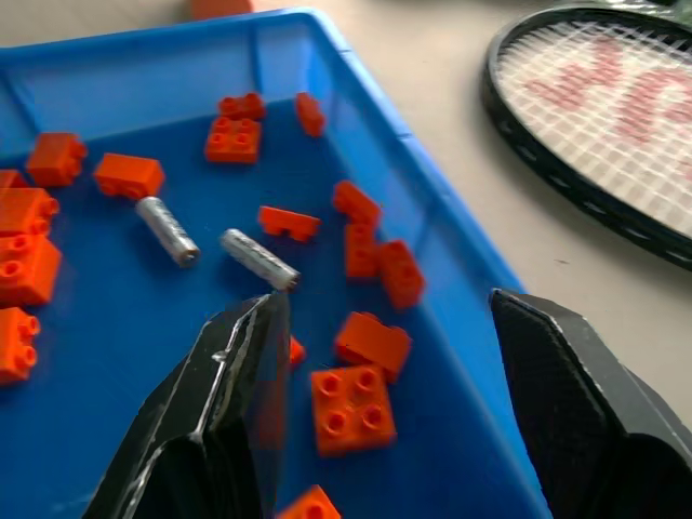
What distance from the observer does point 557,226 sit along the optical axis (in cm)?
23.7

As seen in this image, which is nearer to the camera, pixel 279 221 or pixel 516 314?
pixel 516 314

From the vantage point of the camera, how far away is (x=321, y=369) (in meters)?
0.193

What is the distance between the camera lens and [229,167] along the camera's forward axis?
262 mm

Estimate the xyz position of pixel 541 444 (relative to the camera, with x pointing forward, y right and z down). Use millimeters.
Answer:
(76, 36, 33)

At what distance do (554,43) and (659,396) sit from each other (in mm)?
370

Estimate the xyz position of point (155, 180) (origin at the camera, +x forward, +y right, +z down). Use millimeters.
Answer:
(244, -107, -46)

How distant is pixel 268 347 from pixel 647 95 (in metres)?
0.366

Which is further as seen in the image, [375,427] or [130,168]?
[130,168]

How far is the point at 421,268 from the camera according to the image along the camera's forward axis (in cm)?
20.9

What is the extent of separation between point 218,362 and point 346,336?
0.127 m

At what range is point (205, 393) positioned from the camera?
2.43 inches

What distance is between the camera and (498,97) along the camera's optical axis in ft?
0.931

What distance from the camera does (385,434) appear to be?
0.540 ft

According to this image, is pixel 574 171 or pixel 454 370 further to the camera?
pixel 574 171

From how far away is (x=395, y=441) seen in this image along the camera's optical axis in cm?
17.6

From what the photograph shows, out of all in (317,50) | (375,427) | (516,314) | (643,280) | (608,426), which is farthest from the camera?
(317,50)

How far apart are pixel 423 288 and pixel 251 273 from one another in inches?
3.43

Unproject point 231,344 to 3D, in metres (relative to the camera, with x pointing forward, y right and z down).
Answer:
(0.070, -0.018, 0.014)

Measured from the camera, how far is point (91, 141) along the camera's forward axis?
0.874 ft

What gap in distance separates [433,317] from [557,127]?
0.170 meters

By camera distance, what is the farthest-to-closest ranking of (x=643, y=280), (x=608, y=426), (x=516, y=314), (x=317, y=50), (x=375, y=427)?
1. (x=317, y=50)
2. (x=643, y=280)
3. (x=375, y=427)
4. (x=516, y=314)
5. (x=608, y=426)

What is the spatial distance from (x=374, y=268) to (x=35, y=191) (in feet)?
0.614
